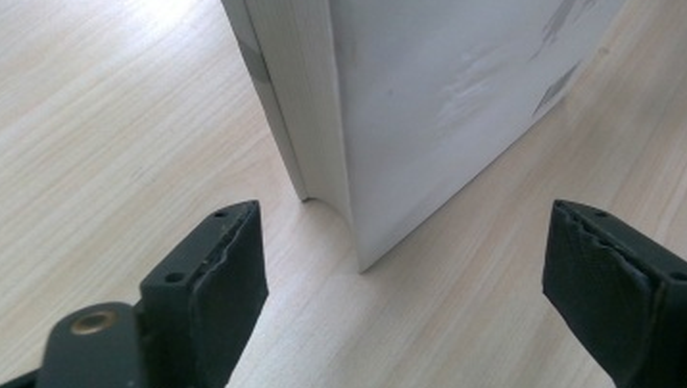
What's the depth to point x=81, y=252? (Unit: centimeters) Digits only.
19.7
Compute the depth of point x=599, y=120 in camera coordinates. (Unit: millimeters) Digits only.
210
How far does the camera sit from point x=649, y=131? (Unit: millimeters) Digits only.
205
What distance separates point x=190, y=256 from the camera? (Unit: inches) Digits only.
3.0
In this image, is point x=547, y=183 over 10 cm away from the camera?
Yes
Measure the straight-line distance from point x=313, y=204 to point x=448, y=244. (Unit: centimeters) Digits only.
6.6
